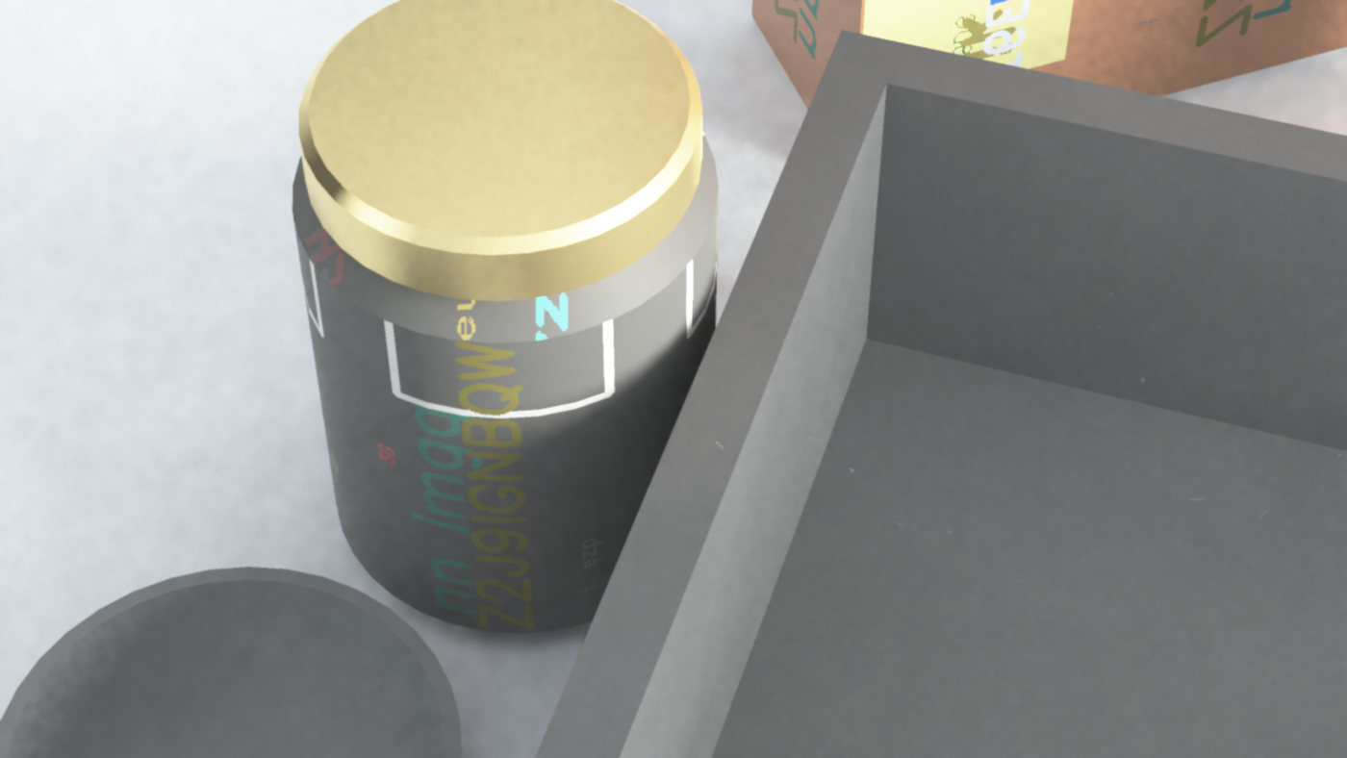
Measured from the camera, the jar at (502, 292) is 44.1 cm away.
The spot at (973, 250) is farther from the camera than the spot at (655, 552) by 10.0 cm.
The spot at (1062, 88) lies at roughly 50.7 cm from the camera.
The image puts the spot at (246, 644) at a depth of 49.4 cm.
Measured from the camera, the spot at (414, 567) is 50.0 cm away.
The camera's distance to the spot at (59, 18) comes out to 63.3 cm.
